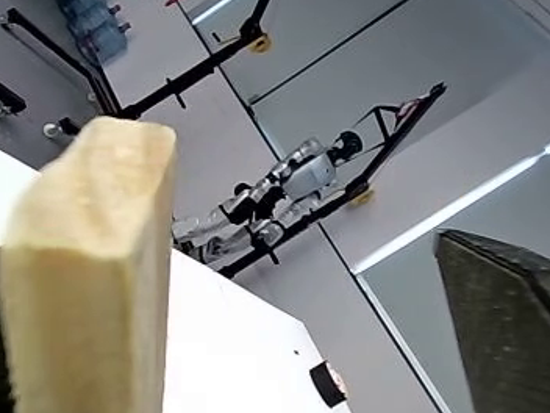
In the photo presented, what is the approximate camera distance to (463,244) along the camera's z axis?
8.4 centimetres

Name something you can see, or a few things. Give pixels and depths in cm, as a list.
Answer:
- crossbar (88, 308): 5.4 cm

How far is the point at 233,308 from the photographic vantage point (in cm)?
89.2

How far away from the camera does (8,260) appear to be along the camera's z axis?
0.05 meters

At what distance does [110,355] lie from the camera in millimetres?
55

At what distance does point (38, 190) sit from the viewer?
7.7 centimetres
